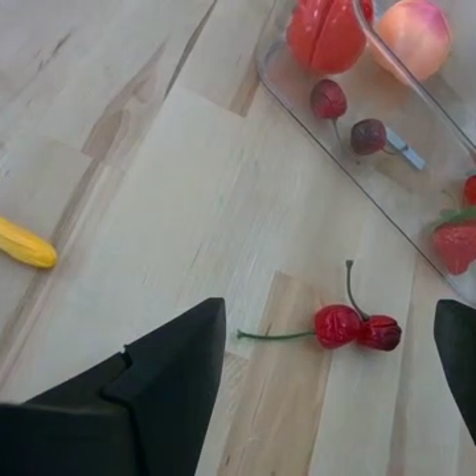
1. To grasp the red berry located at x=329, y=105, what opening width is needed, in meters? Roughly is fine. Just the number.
0.02
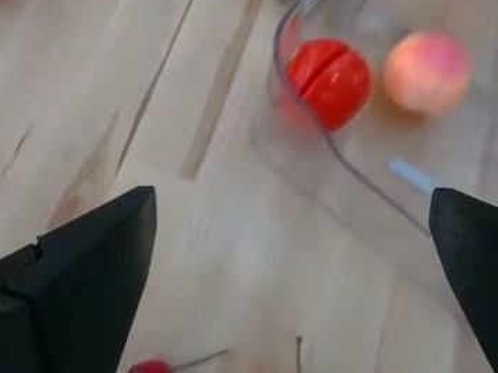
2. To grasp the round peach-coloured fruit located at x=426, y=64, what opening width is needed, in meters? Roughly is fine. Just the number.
0.05
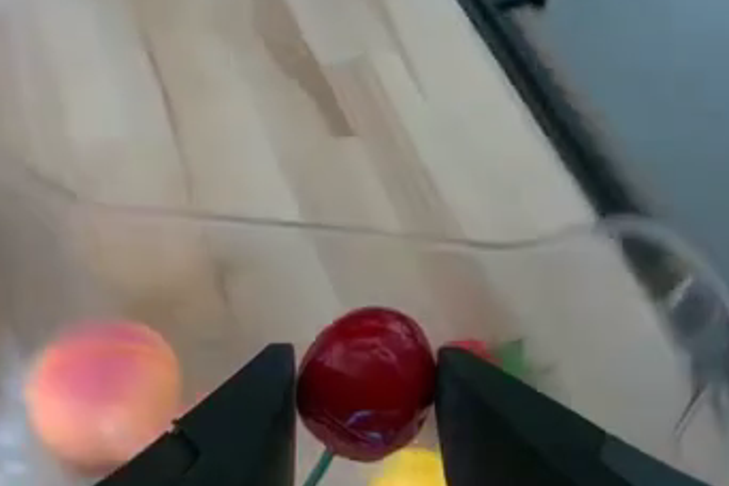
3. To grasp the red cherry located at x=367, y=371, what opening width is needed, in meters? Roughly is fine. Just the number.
0.02
